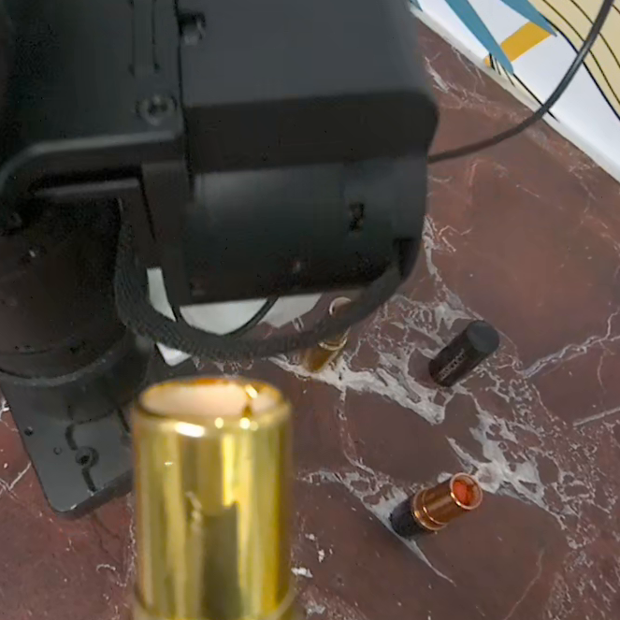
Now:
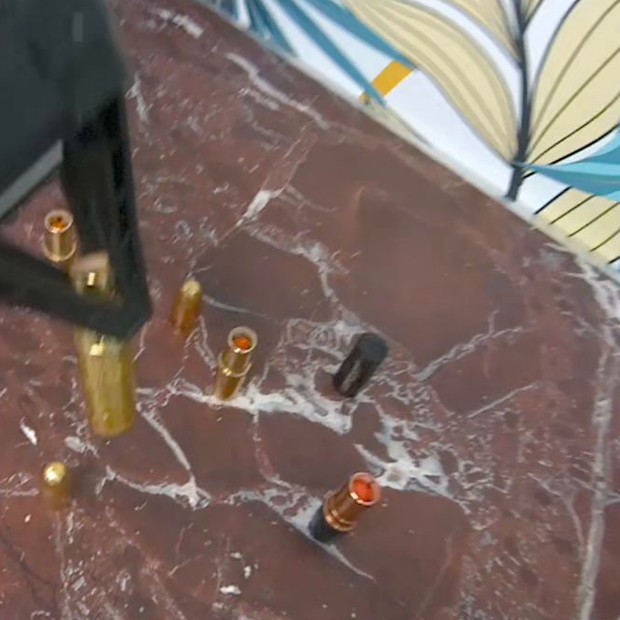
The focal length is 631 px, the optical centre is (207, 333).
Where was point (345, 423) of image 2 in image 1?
[438, 413]
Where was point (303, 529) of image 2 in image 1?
[384, 520]
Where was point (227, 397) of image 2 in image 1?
[315, 370]
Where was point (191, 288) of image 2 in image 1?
hidden
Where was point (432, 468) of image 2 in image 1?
[528, 474]
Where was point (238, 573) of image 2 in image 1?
[311, 556]
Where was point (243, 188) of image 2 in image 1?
hidden
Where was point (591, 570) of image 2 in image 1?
out of view
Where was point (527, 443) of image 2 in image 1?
out of view
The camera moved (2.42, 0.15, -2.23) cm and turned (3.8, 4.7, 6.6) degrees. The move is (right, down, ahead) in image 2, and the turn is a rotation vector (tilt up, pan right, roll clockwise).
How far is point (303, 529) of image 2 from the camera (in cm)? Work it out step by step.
Same point in image 1: (384, 520)
Lens distortion: small, but non-square pixels can throw off triangulation
Depth by eye ~ 37.5 cm
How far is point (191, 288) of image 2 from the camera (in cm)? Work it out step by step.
Same point in image 1: hidden, so can't triangulate
Depth by eye ~ 40.6 cm
